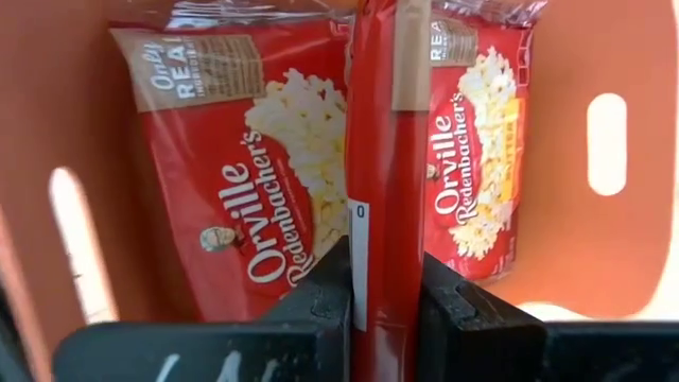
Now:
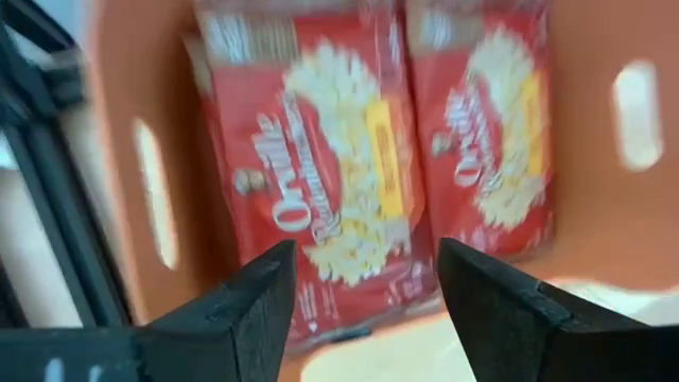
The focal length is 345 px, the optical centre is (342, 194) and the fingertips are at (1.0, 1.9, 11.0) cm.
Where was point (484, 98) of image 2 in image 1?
[469, 123]
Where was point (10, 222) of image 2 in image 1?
out of view
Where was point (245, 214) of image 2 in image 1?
[213, 272]
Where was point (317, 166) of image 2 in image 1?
[289, 206]
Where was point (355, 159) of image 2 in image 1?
[328, 193]
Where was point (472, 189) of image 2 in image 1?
[451, 217]
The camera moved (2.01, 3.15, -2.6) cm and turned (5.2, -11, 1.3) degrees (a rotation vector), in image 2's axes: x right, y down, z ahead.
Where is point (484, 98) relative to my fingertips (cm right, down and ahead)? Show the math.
Match in image 1: (469, 123)
Lens distortion: small
Corrected for the turn = (469, 123) rotated by (-5.2, 11, -1.3) degrees = (547, 146)
Disparity in x = 547 - 484 = 63 px
Pixels from centre = 547 - 342 = 205 px
Depth = (focal length * move right - pixels from centre * move ahead) / disparity = (345 * 2.01 - 205 * (-2.6)) / 63 = (693.45 - (-533)) / 63 = 1226.45 / 63 = 19.5 cm
Right of the camera = (x - centre x) * depth / focal length = (484 - 342) * 19.5 / 345 = 8.0 cm
Down from the camera = (y - centre y) * depth / focal length = (98 - 194) * 19.5 / 345 = -5.4 cm
Offset = (right, down, depth) - fingertips = (8.0, -5.4, 19.5) - (1.0, 1.9, 11.0) = (7.0, -7.3, 8.5) cm
If I closed now, would that point be between the fingertips? no
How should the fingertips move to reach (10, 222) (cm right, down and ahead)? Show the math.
Match in image 1: out of view, so can't triangulate
Depth by eye ~ 20.0 cm
Right of the camera ~ -19.5 cm
Down from the camera ~ 1.6 cm
Offset = (right, down, depth) - fingertips = (-19.5, 1.6, 20.0) - (1.0, 1.9, 11.0) = (-20.5, -0.3, 9.0) cm
If I closed now, would that point be between the fingertips? no
